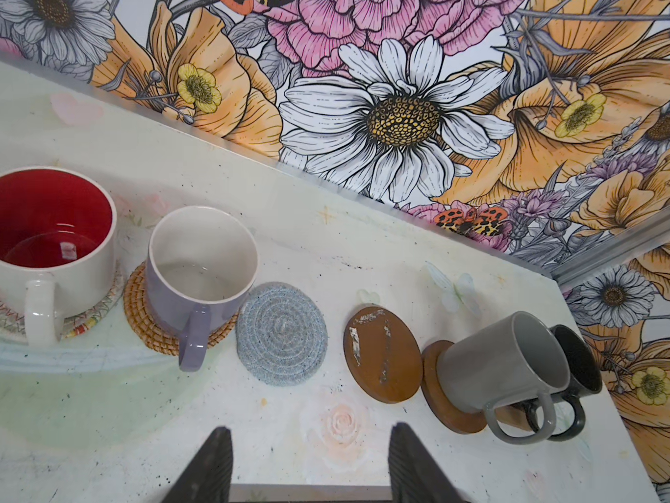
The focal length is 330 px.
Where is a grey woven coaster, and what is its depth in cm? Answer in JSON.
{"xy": [281, 324], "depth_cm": 36.3}
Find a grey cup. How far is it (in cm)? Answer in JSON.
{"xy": [506, 367], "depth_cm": 34.3}
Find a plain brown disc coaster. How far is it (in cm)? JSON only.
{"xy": [385, 362], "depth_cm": 39.3}
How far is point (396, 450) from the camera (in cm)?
8.9
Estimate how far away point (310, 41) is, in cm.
40.6
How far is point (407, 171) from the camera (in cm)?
55.6
